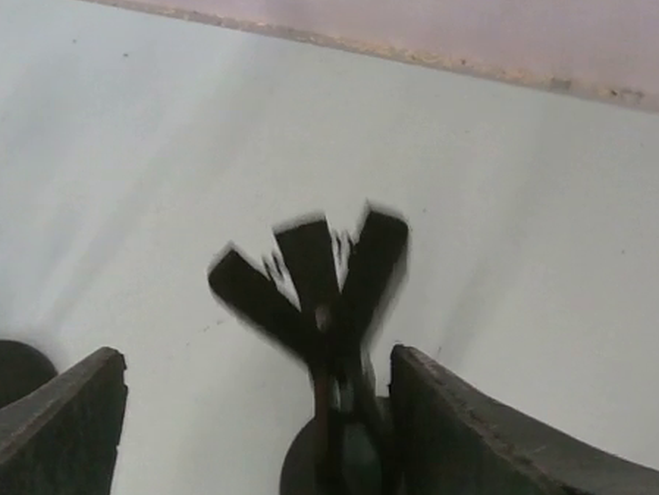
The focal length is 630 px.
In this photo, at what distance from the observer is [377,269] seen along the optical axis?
0.15 meters

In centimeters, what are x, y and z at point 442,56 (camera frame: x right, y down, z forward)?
(9.3, -16.1, 56.0)

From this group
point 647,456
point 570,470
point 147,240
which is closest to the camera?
point 570,470

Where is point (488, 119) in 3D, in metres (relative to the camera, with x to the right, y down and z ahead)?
(0.119, -0.097, 0.508)

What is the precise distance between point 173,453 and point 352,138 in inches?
10.92

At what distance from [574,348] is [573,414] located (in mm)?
42

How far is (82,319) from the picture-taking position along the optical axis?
0.45 meters

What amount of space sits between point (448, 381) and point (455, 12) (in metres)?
0.46

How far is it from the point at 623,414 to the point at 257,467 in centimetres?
21.1

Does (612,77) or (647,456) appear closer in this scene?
(647,456)

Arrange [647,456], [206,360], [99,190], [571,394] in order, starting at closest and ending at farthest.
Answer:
[647,456]
[571,394]
[206,360]
[99,190]

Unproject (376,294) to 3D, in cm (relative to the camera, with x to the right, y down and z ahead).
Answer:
(1.0, 1.1, 14.9)

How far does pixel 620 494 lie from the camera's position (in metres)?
0.07

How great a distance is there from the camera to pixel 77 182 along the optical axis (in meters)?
0.53

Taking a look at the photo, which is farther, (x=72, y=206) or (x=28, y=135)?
(x=28, y=135)

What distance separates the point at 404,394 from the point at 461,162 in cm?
37.3

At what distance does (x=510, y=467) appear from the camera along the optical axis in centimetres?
8.1

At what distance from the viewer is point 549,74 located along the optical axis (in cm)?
53.1

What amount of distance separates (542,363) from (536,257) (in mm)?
76

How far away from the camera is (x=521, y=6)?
49.4cm

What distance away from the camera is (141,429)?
394 mm

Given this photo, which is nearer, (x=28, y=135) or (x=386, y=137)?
(x=386, y=137)

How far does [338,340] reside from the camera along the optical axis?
14.5 cm
